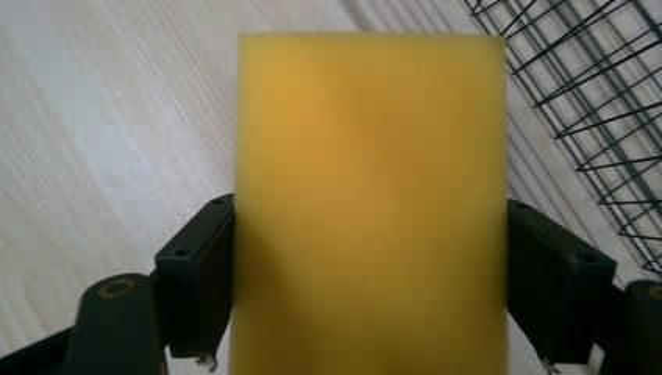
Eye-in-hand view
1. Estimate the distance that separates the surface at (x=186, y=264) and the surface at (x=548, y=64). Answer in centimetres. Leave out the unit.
13.5
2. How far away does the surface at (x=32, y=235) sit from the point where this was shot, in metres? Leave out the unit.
0.119
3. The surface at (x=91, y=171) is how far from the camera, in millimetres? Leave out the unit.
120
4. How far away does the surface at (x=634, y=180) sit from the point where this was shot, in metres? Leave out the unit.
0.118
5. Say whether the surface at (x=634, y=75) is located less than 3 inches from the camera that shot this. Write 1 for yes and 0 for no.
0
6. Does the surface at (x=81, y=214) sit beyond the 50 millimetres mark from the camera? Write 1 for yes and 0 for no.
1
